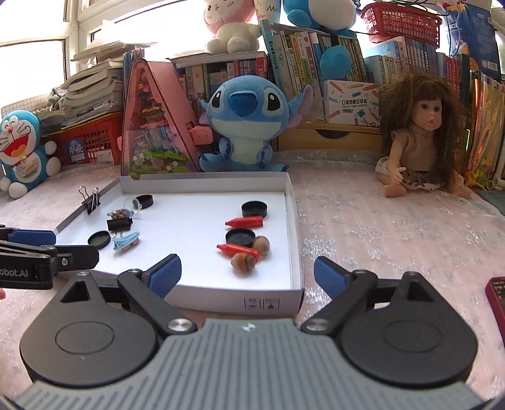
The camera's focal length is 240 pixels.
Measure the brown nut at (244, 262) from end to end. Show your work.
Real size ≈ 2.3 cm
Endpoints: (232, 258), (254, 266)
Size in pixels = √((254 - 232)² + (266 - 258)²) = 23 px
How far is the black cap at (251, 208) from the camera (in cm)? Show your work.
Real size ≈ 3.4 cm
Endpoints: (241, 208), (267, 209)
Size in pixels = √((267 - 241)² + (209 - 208)²) = 26 px
Depth = focal length · real size / size in pixels = 240 · 3.4 / 26 = 31.4 cm
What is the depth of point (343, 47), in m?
0.399
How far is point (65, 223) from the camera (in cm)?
25.2
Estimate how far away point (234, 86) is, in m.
0.368
